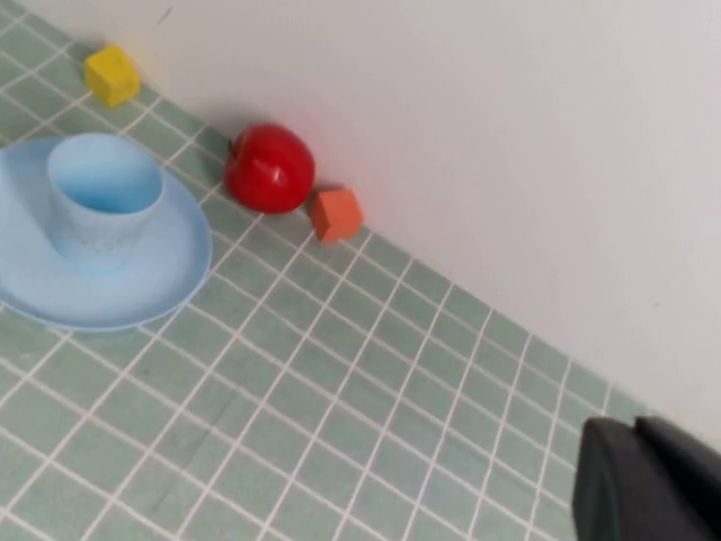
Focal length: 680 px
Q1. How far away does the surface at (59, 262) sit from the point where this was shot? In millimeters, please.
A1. 529 mm from the camera.

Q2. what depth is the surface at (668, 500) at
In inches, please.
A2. 3.3 in or so.

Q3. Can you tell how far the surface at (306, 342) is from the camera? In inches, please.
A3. Approximately 23.3 in.

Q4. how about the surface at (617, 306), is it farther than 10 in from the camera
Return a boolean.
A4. true

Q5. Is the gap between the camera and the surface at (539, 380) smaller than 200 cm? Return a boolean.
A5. true

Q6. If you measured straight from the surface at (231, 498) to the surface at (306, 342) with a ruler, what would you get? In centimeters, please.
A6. About 15.4 cm apart.

